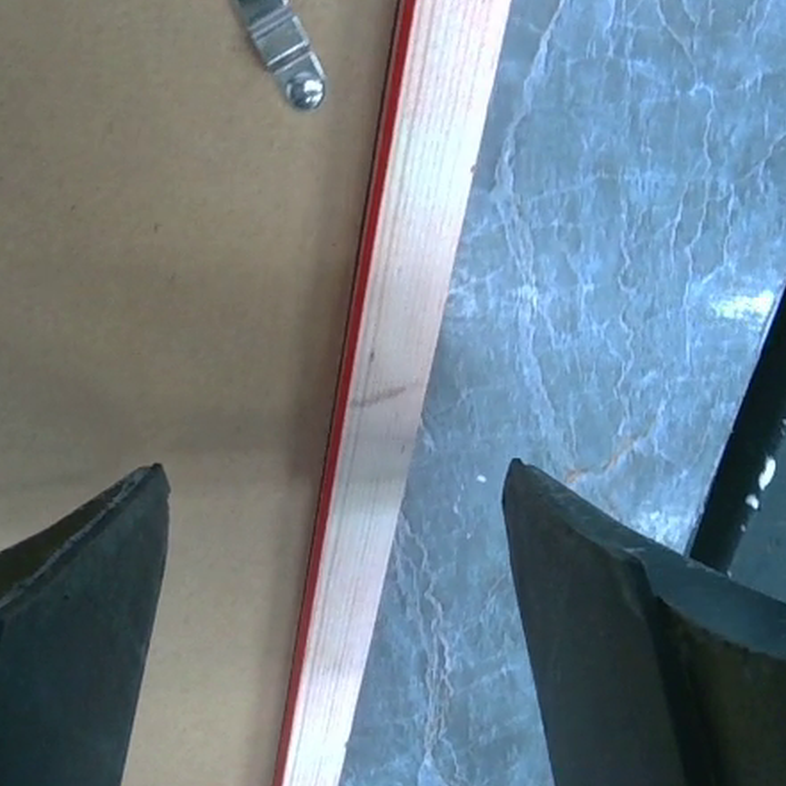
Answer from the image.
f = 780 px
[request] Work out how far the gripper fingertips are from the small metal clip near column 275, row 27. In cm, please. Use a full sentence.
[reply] The distance separating the small metal clip near column 275, row 27 from the fingertips is 8.1cm.
